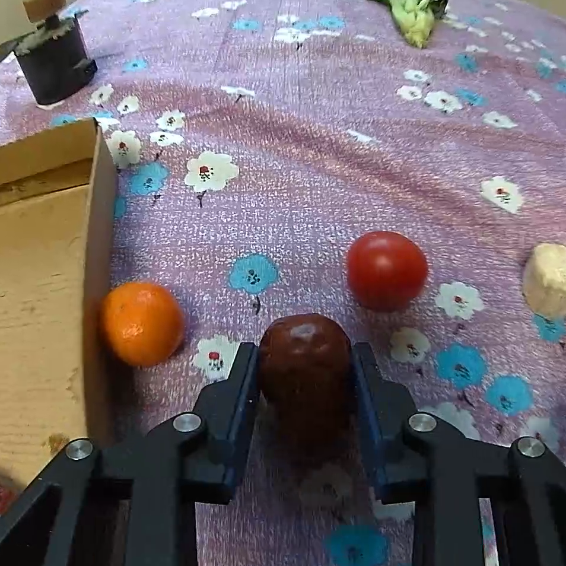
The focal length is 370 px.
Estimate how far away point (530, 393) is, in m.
0.129
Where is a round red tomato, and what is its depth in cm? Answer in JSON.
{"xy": [385, 271], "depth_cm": 13.1}
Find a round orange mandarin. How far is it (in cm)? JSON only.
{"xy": [142, 323], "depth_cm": 11.7}
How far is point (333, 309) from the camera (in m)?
0.147
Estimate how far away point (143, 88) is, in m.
0.216
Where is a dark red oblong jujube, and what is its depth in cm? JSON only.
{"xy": [305, 363], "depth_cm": 10.1}
